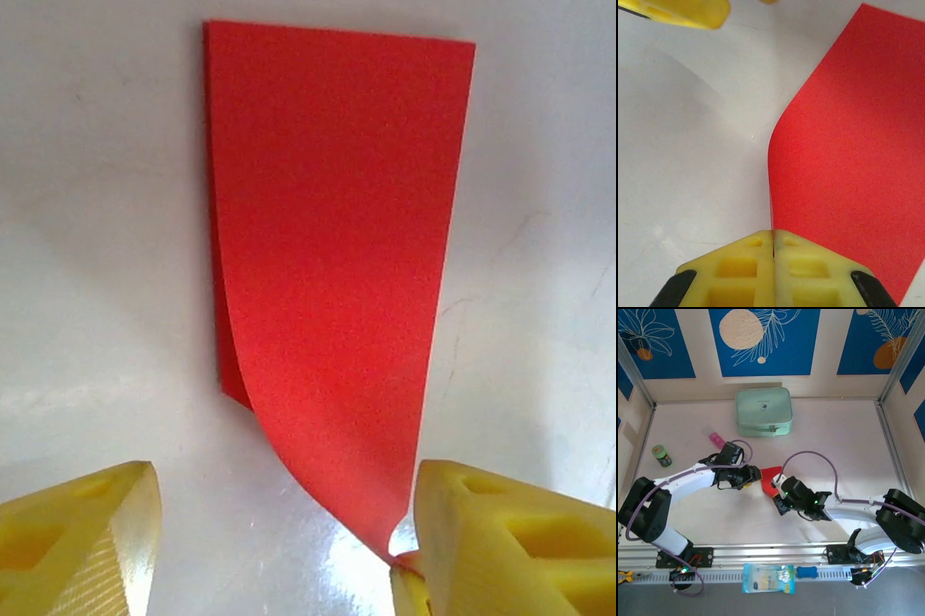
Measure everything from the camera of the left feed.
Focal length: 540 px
| TCP to the sheet @ x=332, y=236 along tool axis | 0.09 meters. |
| left or right the sheet @ x=332, y=236 | Right. |
